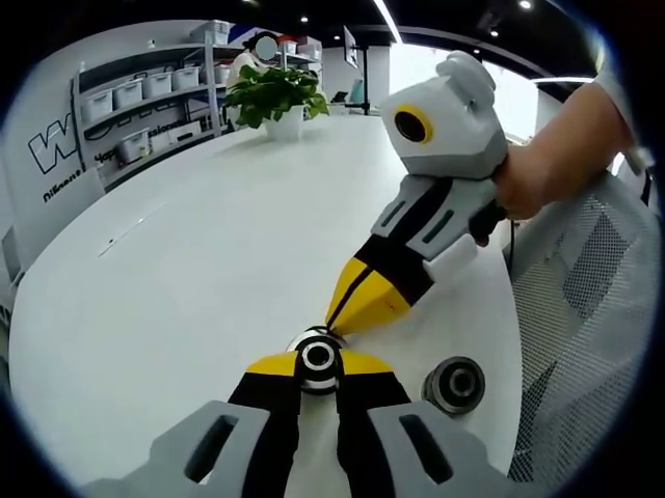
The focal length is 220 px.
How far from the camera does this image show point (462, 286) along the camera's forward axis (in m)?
0.185

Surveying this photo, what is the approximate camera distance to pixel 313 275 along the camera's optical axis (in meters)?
0.201

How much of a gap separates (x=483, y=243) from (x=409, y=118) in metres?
0.108

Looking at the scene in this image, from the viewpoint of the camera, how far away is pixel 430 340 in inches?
5.74

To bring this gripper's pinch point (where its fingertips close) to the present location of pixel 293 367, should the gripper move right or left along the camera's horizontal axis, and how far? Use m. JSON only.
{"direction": "left", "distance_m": 0.020}

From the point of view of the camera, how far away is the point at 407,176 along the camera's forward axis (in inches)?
6.55

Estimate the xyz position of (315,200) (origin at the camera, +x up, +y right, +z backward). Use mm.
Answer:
(76, -20, -315)

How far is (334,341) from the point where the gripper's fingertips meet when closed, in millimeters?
16

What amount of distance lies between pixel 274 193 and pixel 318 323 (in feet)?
0.807

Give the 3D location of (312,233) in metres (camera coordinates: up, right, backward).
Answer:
(0.022, -0.019, -0.252)

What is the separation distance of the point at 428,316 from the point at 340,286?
0.270ft

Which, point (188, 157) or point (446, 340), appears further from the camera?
point (188, 157)

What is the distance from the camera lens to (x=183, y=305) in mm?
170

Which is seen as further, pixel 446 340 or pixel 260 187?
pixel 260 187

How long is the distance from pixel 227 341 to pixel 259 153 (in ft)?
1.869

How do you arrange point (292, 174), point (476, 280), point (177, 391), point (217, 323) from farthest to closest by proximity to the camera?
point (292, 174), point (476, 280), point (217, 323), point (177, 391)

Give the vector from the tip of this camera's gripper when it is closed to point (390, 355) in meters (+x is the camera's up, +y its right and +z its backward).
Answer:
(-0.014, 0.040, -0.025)

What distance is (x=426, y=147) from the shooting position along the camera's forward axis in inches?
4.59

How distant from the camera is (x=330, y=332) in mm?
137

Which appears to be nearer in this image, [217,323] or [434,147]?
[434,147]

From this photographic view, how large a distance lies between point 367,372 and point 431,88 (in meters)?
0.145

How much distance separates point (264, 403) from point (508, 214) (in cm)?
19.4

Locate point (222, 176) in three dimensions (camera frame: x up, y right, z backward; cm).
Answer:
(16.9, -23.6, -43.0)

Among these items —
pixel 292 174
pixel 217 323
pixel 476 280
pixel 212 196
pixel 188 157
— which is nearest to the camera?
pixel 217 323

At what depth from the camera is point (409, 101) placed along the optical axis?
99 millimetres

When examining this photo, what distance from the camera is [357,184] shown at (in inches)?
14.31

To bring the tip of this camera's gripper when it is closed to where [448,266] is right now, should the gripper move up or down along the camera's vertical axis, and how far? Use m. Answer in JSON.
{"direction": "up", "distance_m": 0.052}
